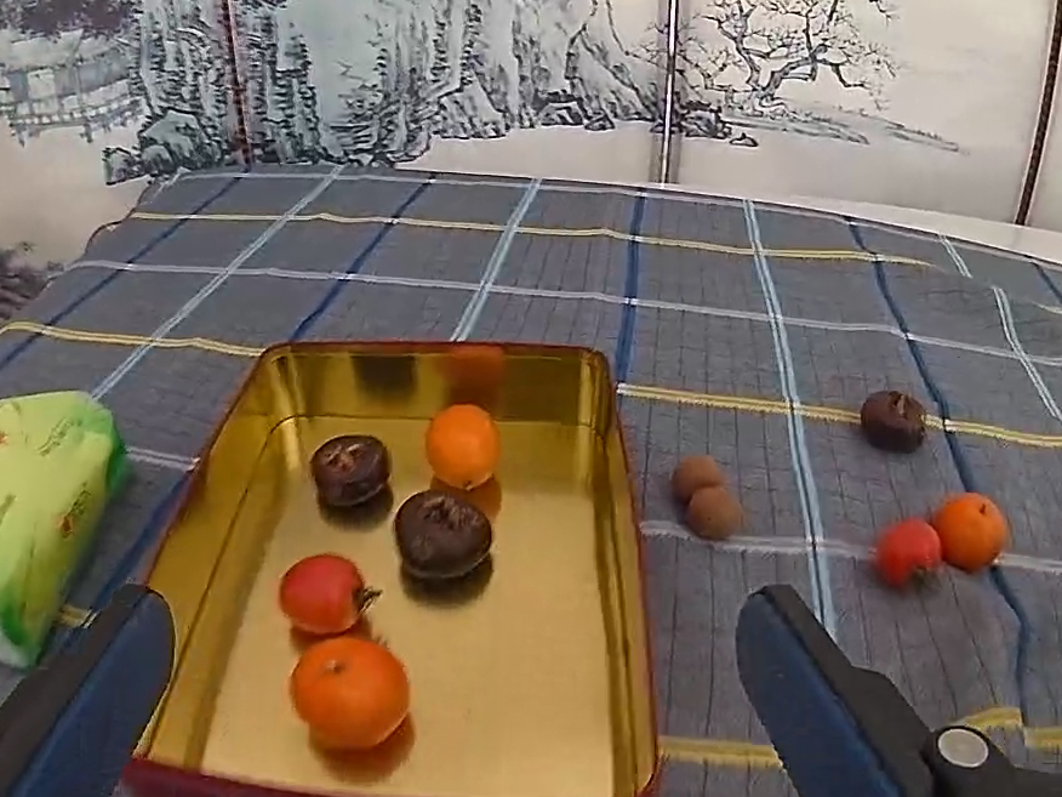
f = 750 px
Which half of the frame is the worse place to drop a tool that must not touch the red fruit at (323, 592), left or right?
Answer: left
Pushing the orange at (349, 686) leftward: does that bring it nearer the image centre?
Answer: no
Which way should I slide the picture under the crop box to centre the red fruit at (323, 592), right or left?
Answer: right
